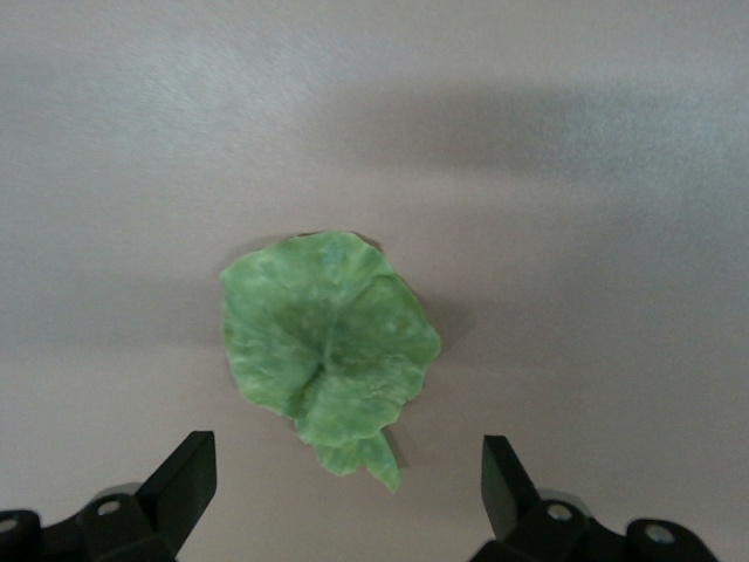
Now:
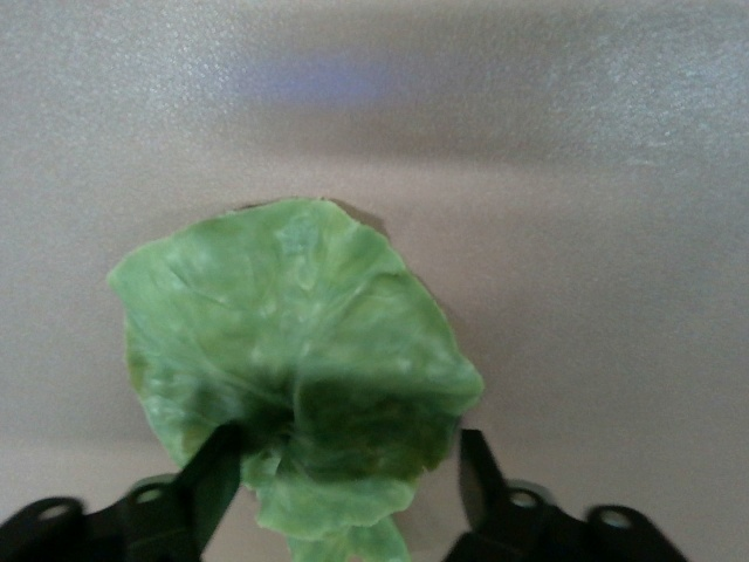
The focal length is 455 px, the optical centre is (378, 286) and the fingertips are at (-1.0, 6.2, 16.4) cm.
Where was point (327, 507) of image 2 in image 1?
[344, 424]
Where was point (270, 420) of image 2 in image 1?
[311, 365]
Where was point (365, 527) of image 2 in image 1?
[368, 440]
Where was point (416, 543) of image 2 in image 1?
[401, 461]
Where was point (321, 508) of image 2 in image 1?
[341, 425]
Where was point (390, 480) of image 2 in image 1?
[384, 404]
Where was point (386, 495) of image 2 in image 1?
[382, 414]
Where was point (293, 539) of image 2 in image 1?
[321, 446]
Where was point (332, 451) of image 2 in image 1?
[348, 385]
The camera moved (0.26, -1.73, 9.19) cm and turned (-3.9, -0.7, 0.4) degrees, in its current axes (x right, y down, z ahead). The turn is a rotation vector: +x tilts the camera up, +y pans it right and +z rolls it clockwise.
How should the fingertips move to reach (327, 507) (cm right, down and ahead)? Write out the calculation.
In image 1: (344, 424)
Lens distortion: small
Corrected for the turn = (344, 424) rotated by (3.9, 0.7, -0.4) degrees = (351, 391)
Parallax in y = 391 - 507 = -116 px
Pixels from centre = 391 - 286 = 105 px
Depth = (focal length * move down - pixels from centre * move ahead) / parallax = (455 * (-1.73) - 105 * 9.19) / (-116) = (-787.15 - 964.95) / (-116) = -1752.1 / (-116) = 15.1 cm
Right of the camera = (x - centre x) * depth / focal length = (327 - 378) * 15.1 / 455 = -1.7 cm
Down from the camera = (y - centre y) * depth / focal length = (507 - 286) * 15.1 / 455 = 7.3 cm
From the fingertips = (right, down, depth) - fingertips = (-1.7, 7.3, 15.1) - (-1.0, 6.2, 16.4) = (-0.7, 1.1, -1.3) cm
Is that point where the fingertips would close? maybe
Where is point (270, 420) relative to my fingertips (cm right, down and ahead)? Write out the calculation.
In image 1: (311, 365)
Lens distortion: small
Corrected for the turn = (311, 365) rotated by (3.9, 0.7, -0.4) degrees = (318, 334)
Parallax in y = 334 - 420 = -86 px
Pixels from centre = 334 - 286 = 48 px
Depth = (focal length * move down - pixels from centre * move ahead) / parallax = (455 * (-1.73) - 48 * 9.19) / (-86) = (-787.15 - 441.12) / (-86) = -1228.27 / (-86) = 14.3 cm
Right of the camera = (x - centre x) * depth / focal length = (270 - 378) * 14.3 / 455 = -3.4 cm
Down from the camera = (y - centre y) * depth / focal length = (420 - 286) * 14.3 / 455 = 4.2 cm
From the fingertips = (right, down, depth) - fingertips = (-3.4, 4.2, 14.3) - (-1.0, 6.2, 16.4) = (-2.4, -2.0, -2.1) cm
Is that point where the fingertips would close? no
